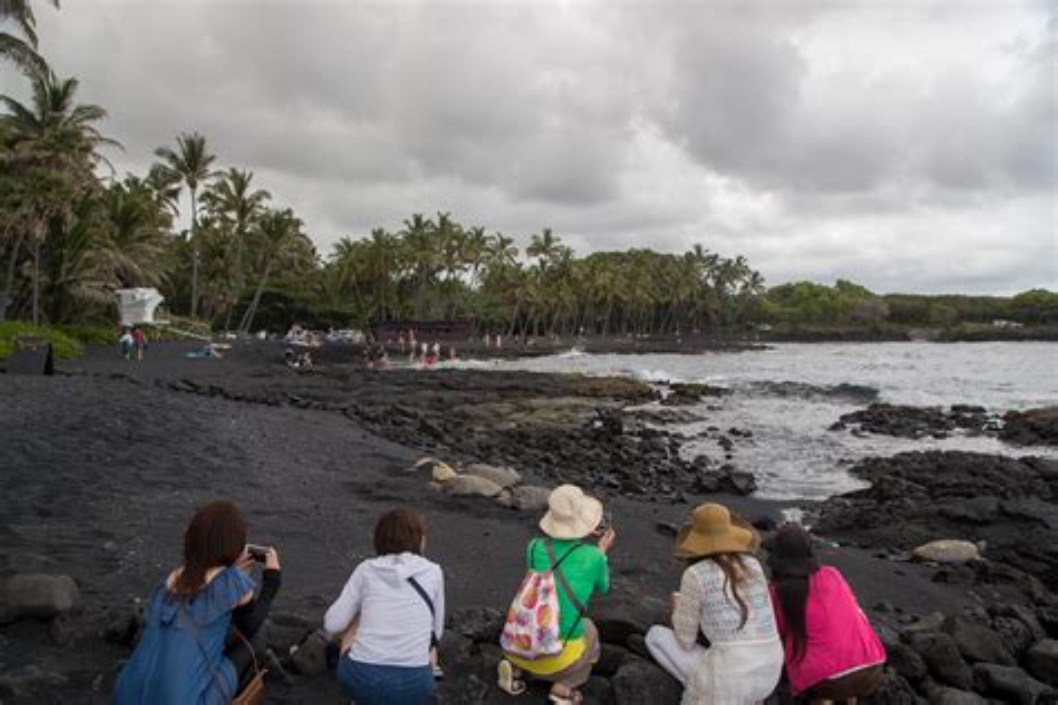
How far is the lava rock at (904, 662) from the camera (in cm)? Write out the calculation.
Opposite edges: (887, 645), (925, 678)
True size ≈ 35.6 cm
Apparent size = √((925 - 887)² + (678 - 645)²) = 50 px
Focal length ≈ 760 px
Depth = focal length · true size / apparent size = 760 · 35.6 / 50 = 541.1 cm
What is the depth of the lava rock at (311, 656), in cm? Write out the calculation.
Opposite edges: (312, 633), (312, 675)
True size ≈ 26.1 cm
Apparent size = 675 - 633 = 42 px
Depth = focal length · true size / apparent size = 760 · 26.1 / 42 = 472.3 cm
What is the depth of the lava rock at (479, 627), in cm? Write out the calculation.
Opposite edges: (446, 625), (502, 625)
True size ≈ 39.8 cm
Apparent size = 502 - 446 = 56 px
Depth = focal length · true size / apparent size = 760 · 39.8 / 56 = 540.1 cm
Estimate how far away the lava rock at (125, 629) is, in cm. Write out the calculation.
Opposite edges: (125, 607), (125, 647)
True size ≈ 25.4 cm
Apparent size = 647 - 607 = 40 px
Depth = focal length · true size / apparent size = 760 · 25.4 / 40 = 482.6 cm
